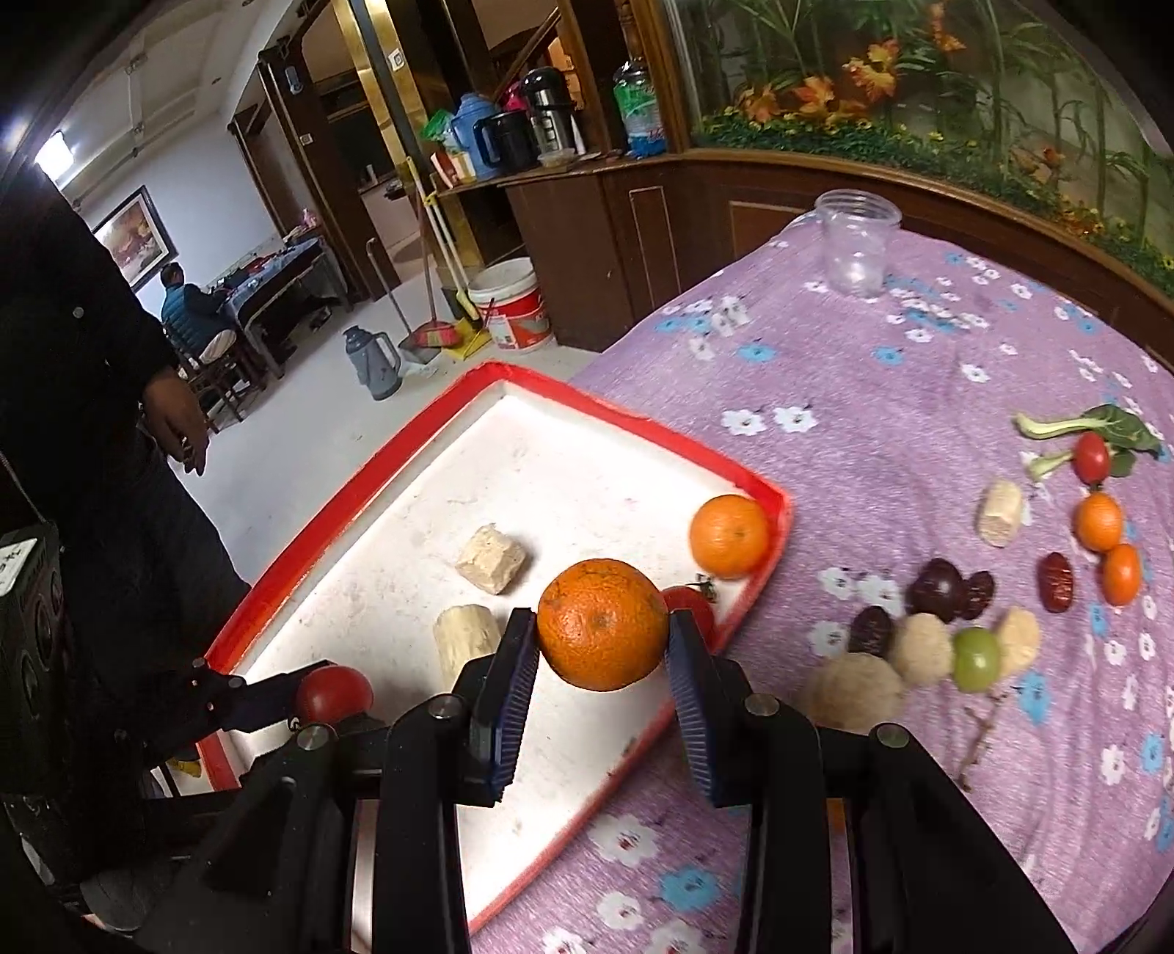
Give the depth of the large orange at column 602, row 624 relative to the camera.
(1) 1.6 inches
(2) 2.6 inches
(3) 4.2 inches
(3) 4.2 inches
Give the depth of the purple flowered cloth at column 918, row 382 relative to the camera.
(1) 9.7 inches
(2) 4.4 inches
(1) 9.7 inches
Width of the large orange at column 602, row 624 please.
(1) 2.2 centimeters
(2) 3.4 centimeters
(2) 3.4 centimeters
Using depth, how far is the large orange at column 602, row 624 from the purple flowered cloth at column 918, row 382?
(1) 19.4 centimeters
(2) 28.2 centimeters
(2) 28.2 centimeters
